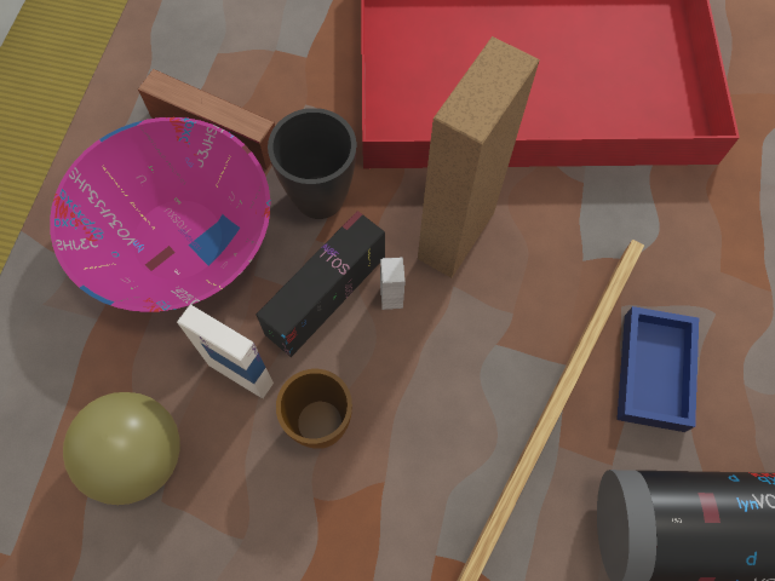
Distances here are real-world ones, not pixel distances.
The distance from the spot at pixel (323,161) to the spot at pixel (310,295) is 12 cm.
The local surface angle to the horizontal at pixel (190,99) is 0°.
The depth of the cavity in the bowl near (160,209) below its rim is 5 cm.
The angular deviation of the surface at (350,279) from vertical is 0°.
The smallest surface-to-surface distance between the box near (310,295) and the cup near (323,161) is 2 cm.
